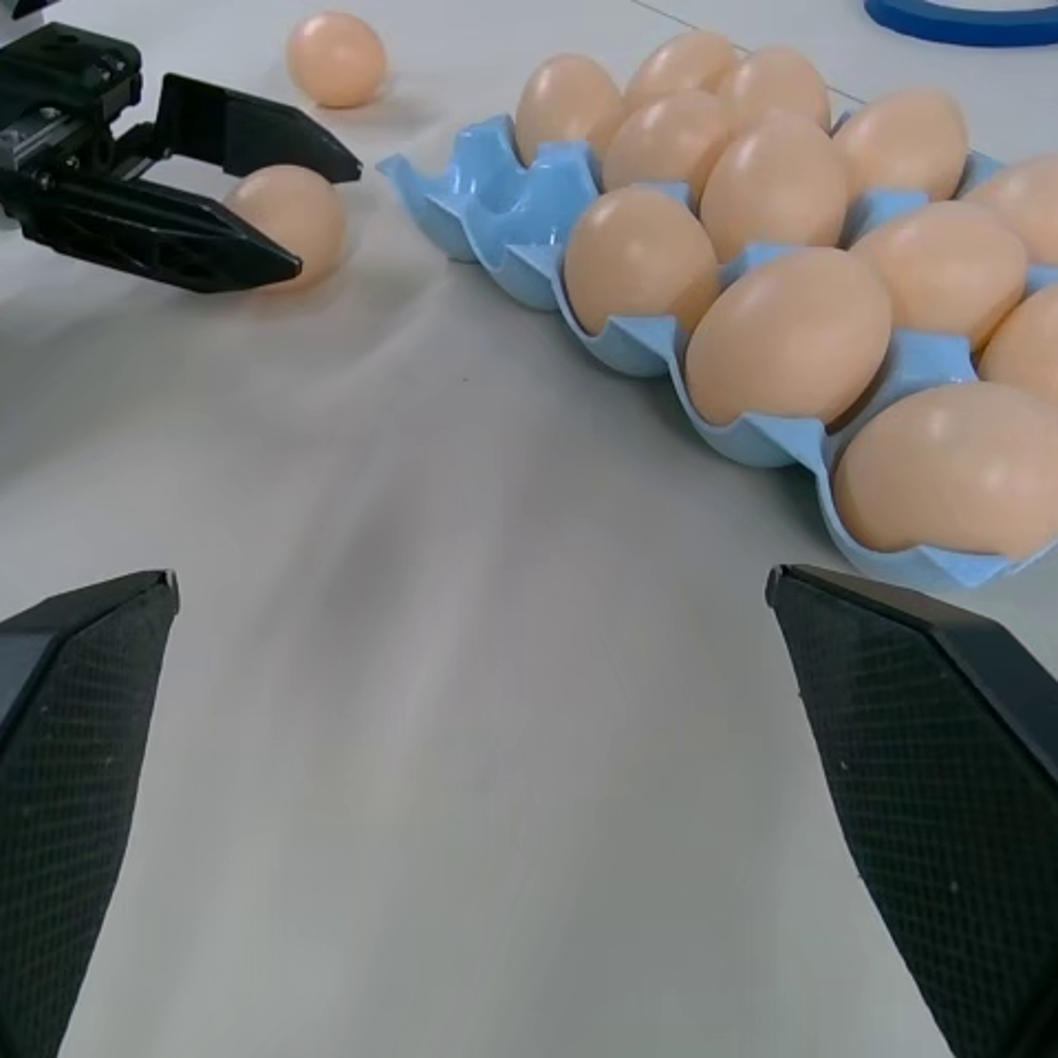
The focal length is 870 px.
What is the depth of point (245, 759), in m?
0.189
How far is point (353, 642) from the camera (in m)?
0.207
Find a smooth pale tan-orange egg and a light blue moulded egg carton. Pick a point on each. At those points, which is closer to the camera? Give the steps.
Smooth pale tan-orange egg: at (977, 468), depth ≈ 17.1 cm
Light blue moulded egg carton: at (497, 214), depth ≈ 28.6 cm
Depths: 17.1 < 28.6
Closer: smooth pale tan-orange egg
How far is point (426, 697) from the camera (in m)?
0.195
